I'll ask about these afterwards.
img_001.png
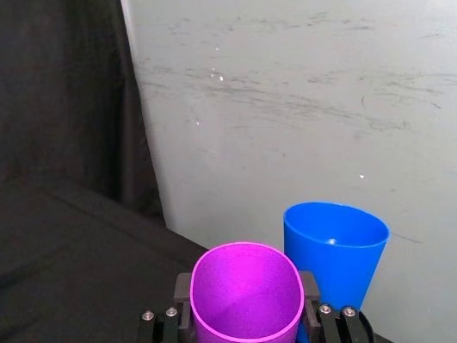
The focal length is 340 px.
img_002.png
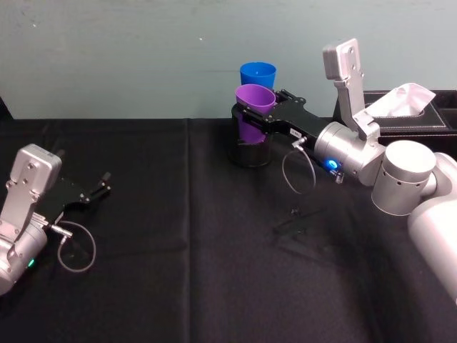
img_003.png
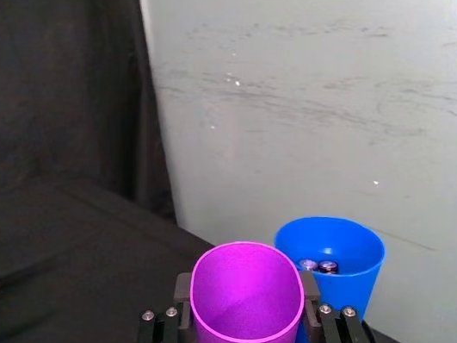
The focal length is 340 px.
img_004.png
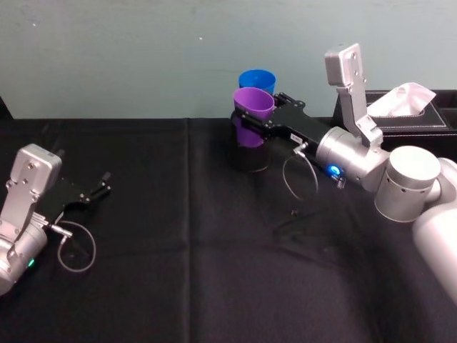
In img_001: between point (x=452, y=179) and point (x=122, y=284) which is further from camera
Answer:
point (x=452, y=179)
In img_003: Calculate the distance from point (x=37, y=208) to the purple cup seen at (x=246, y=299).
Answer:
0.58 m
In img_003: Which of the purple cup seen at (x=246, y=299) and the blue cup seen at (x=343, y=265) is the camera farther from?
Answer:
the blue cup
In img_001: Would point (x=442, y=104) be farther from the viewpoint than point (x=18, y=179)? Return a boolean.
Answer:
false
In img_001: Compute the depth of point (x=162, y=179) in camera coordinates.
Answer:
1.01 m
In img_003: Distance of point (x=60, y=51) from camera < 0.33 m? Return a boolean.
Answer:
false
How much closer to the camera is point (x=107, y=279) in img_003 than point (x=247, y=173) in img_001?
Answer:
0.33 m
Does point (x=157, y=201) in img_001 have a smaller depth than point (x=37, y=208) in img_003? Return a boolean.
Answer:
false
